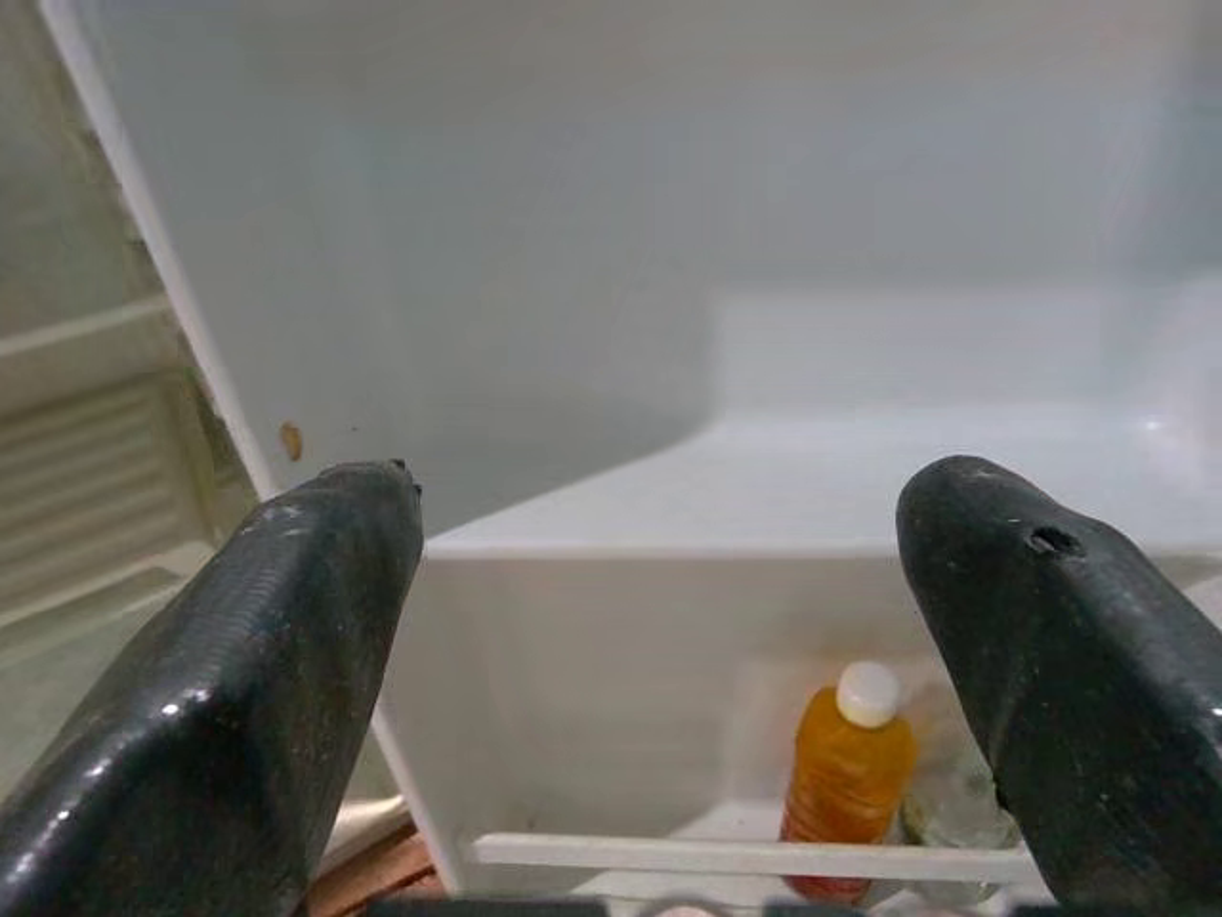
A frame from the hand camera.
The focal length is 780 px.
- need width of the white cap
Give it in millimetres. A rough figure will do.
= 31
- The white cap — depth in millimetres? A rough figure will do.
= 391
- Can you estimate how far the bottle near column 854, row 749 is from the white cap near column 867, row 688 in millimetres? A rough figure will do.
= 37
